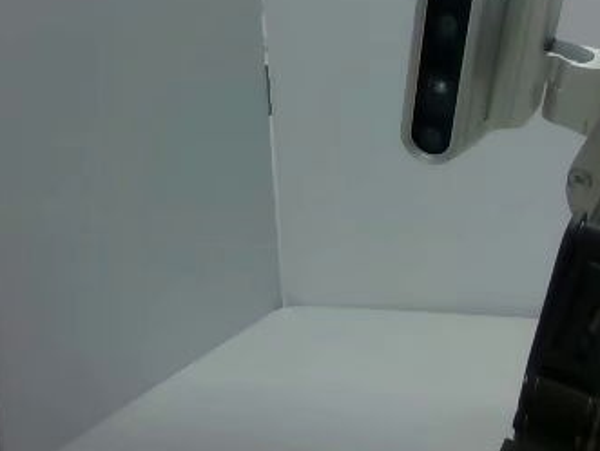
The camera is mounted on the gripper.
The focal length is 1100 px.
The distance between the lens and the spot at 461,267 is 952mm.
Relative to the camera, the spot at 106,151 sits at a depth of 738mm.
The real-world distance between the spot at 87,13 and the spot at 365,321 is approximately 377mm.
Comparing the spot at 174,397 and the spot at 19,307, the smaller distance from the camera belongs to the spot at 19,307.
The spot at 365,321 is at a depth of 950mm.
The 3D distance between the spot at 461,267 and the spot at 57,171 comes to 397mm.
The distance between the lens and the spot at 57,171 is 686mm.
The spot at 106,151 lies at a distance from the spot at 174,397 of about 184mm.
